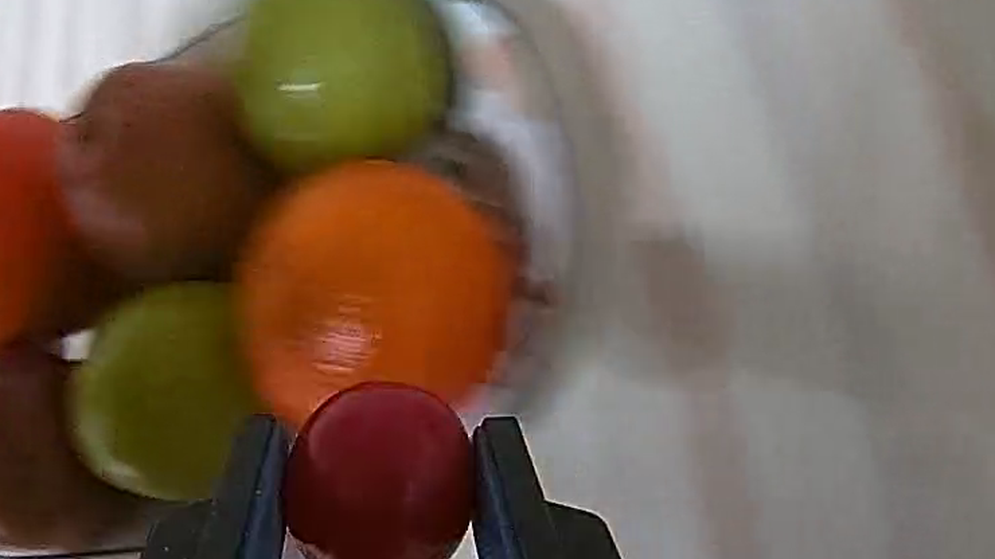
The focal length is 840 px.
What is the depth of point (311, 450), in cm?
11.0
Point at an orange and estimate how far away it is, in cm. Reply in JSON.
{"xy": [370, 270], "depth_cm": 16.7}
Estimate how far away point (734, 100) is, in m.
0.190
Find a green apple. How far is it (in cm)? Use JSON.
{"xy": [340, 70], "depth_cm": 19.2}
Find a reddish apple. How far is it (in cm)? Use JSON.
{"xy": [378, 477], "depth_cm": 10.6}
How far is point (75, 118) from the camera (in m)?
0.219
